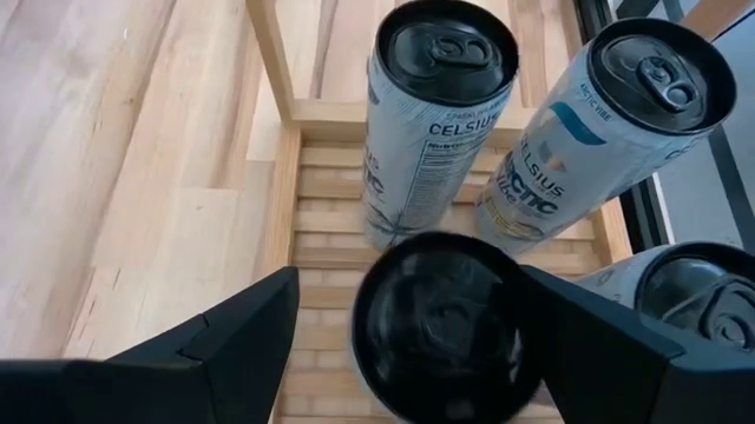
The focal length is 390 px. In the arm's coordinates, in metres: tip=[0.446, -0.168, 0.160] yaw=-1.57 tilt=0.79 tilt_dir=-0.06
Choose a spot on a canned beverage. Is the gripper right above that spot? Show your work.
Canned beverage: at (685, 283)
Where the gripper would land: (410, 282)
Error right in the picture ≈ 0.086 m
Error up in the picture ≈ 0.001 m
Picture right, in the arm's axes = (cos(yaw), sin(yaw)) = (cos(-1.57), sin(-1.57)) = (0.001, -1.000)
Picture up, in the arm's axes = (-sin(yaw), cos(yaw)) = (1.000, 0.001)
Move = error right · picture right + error up · picture up = 0.086 · (0.001, -1.000) + 0.001 · (1.000, 0.001) = (0.001, -0.086) m
New position = tip + move = (0.446, -0.168) + (0.001, -0.086) = (0.447, -0.254) m
Distance to move = √(0.001² + (-0.086)²) = 0.086 m
Lined up (within 0.02 m)? 0.086 ≥ 0.02, so no
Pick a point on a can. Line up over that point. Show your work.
Can: at (643, 93)
Where the gripper would land: (410, 282)
Error right in the picture ≈ 0.091 m
Error up in the picture ≈ 0.073 m
Picture right, in the arm's axes = (cos(yaw), sin(yaw)) = (cos(-1.57), sin(-1.57)) = (0.001, -1.000)
Picture up, in the arm's axes = (-sin(yaw), cos(yaw)) = (1.000, 0.001)
Move = error right · picture right + error up · picture up = 0.091 · (0.001, -1.000) + 0.073 · (1.000, 0.001) = (0.073, -0.091) m
New position = tip + move = (0.446, -0.168) + (0.073, -0.091) = (0.519, -0.259) m
Distance to move = √(0.073² + (-0.091)²) = 0.117 m
Lined up before moving (within 0.02 m)? 0.117 ≥ 0.02, so no
